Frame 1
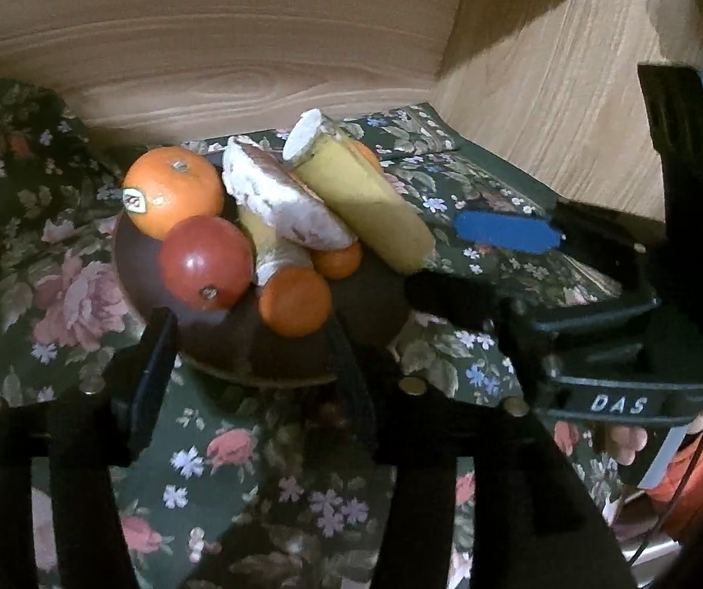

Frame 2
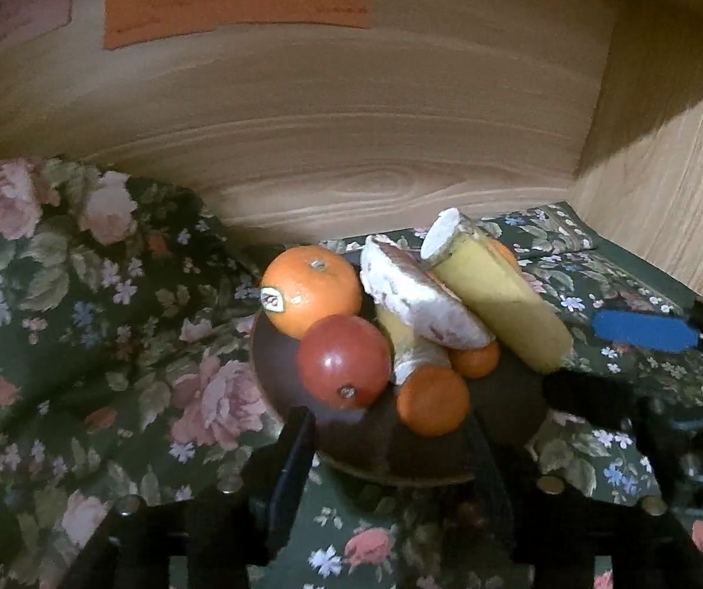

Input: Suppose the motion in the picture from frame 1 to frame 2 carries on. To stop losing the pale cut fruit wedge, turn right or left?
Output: right
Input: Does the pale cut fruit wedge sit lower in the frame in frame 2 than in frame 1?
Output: yes
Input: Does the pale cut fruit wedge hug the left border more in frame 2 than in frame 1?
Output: no
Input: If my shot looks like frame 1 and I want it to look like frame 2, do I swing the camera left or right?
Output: left
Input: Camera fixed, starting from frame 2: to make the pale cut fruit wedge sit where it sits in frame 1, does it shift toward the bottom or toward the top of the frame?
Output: toward the top
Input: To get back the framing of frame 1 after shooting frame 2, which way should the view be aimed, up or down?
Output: down
